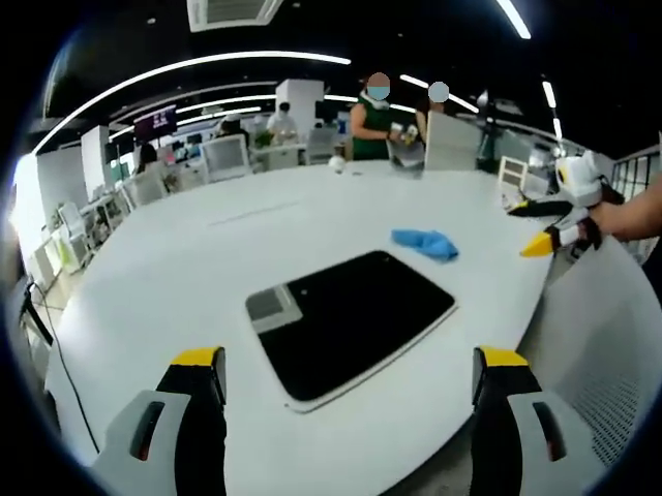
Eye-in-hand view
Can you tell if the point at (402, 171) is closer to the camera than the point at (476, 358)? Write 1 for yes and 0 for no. 0
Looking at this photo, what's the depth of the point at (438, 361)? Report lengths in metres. 0.187
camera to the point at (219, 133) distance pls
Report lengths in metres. 1.696
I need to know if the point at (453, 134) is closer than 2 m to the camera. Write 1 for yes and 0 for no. 1
